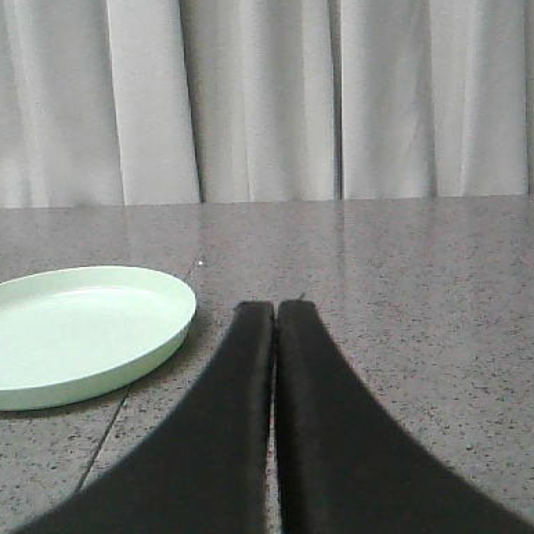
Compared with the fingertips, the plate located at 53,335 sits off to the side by 15 cm to the left.
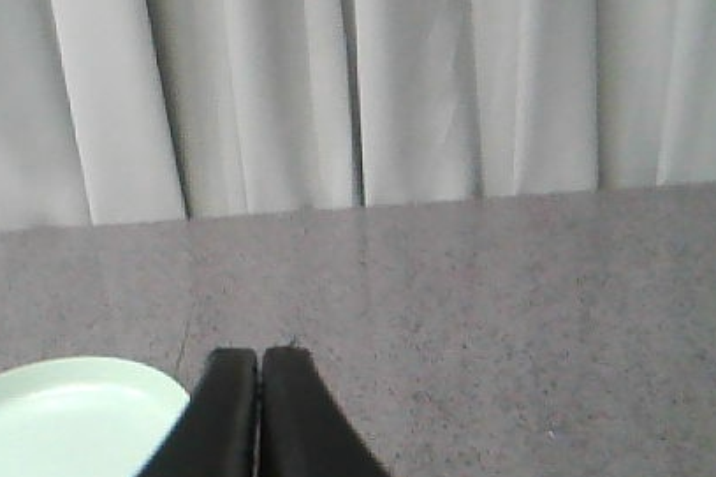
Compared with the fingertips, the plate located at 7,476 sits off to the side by 14 cm to the left.
